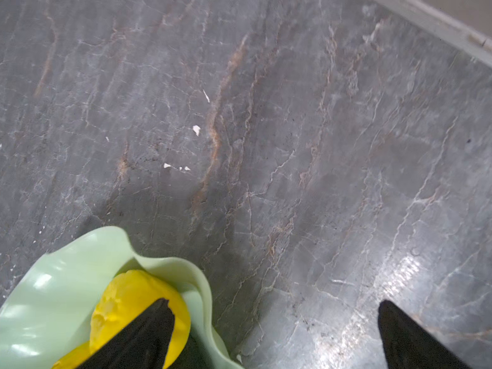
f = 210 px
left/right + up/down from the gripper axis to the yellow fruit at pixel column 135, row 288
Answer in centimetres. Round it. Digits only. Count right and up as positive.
(-10, -4)

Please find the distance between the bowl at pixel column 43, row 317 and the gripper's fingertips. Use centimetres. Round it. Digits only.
23

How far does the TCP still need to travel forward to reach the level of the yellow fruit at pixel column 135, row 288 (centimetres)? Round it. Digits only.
5

